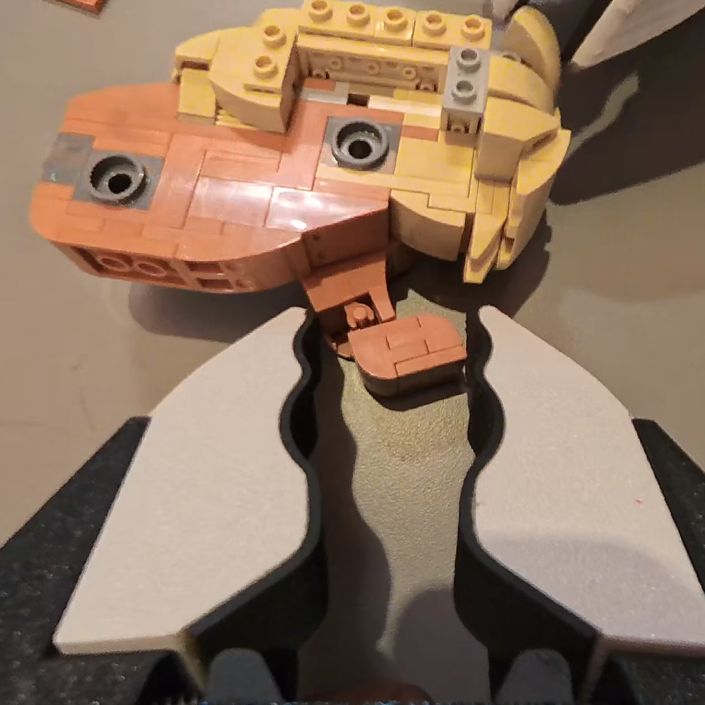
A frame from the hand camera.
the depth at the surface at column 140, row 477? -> 8.3 centimeters
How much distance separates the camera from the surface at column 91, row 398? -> 15.5 centimeters
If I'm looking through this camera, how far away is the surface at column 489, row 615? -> 7.0 centimeters
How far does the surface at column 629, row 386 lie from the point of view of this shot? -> 13.8 centimeters
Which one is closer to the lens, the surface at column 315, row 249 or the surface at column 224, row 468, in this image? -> the surface at column 224, row 468
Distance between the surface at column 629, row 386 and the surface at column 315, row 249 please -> 8.4 centimeters
